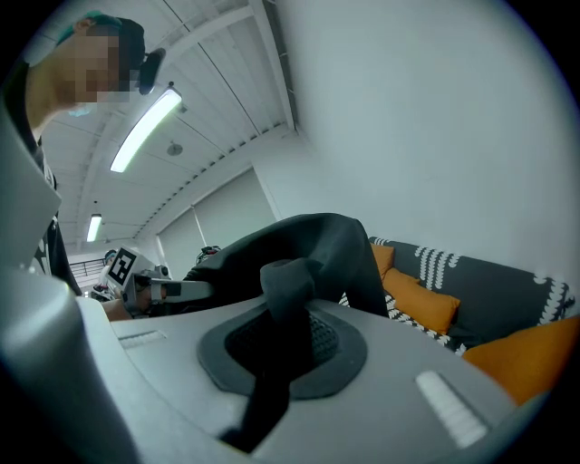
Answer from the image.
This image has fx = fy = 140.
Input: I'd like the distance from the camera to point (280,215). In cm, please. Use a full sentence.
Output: From where the picture was taken, point (280,215) is about 216.9 centimetres away.
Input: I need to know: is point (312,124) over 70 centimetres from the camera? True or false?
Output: True.
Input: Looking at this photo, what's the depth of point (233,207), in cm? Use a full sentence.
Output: Relative to the camera, point (233,207) sits at a depth of 249.6 centimetres.
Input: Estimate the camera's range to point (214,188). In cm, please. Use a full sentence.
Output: Along the camera's viewing axis, point (214,188) is 240.8 centimetres out.
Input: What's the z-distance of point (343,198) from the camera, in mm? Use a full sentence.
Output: Along the camera's viewing axis, point (343,198) is 1665 millimetres out.
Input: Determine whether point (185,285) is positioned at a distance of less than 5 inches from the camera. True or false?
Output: False.
